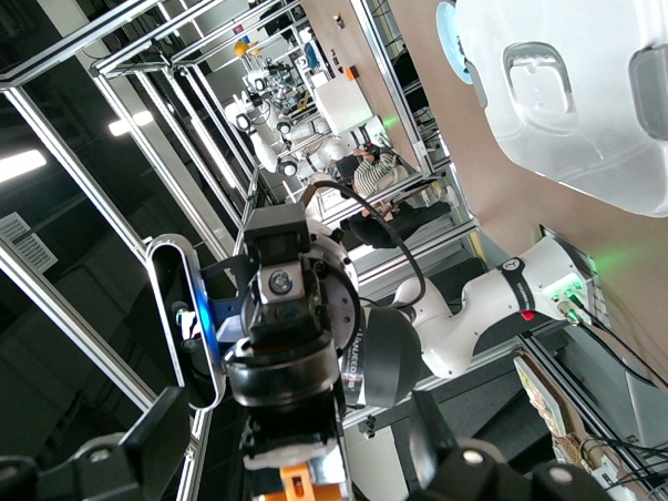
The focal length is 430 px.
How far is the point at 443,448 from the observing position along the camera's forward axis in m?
0.115

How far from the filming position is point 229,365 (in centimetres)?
18.9

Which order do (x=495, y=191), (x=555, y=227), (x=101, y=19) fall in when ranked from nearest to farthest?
(x=555, y=227), (x=495, y=191), (x=101, y=19)

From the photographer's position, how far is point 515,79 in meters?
0.470

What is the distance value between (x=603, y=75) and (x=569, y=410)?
5.620 ft

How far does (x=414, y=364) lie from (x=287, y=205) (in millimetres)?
242

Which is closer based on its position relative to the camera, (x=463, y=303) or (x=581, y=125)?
(x=581, y=125)

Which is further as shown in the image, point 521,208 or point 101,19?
point 101,19

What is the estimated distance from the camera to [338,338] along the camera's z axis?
12.71 inches

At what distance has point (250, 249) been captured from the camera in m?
0.208

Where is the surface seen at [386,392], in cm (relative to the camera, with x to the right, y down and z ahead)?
(4.9, 13.5, 40.7)

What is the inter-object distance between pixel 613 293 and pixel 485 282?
25.4cm

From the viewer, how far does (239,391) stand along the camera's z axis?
7.29 inches

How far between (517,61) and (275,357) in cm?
42.0

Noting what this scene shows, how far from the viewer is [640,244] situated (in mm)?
677

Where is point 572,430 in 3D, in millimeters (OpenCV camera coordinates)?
(933, 706, 1677)

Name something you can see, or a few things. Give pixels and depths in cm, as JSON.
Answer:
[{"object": "switch", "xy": [297, 487], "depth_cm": 18.0}]

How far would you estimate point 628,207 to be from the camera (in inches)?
15.31
